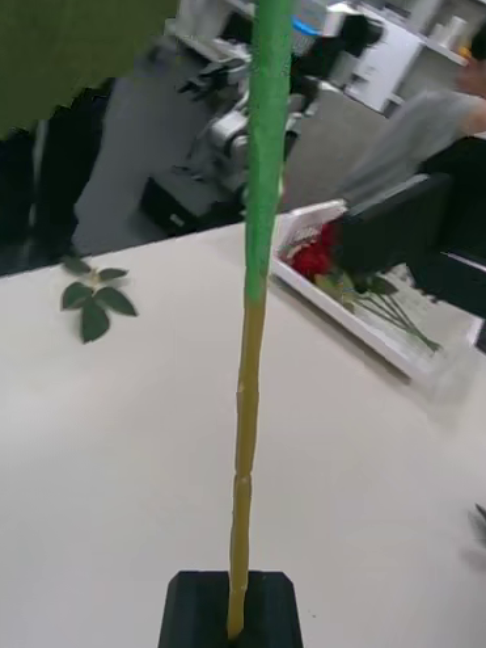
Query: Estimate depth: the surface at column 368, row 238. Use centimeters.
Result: roughly 16.7 centimeters
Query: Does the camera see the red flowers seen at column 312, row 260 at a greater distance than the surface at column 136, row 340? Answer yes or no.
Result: yes
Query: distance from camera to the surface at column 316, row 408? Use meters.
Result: roughly 0.680 meters
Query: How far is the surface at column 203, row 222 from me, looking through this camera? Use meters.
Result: roughly 2.460 meters
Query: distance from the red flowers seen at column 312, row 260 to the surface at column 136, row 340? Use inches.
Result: roughly 16.5 inches
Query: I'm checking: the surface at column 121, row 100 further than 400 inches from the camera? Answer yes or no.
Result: no
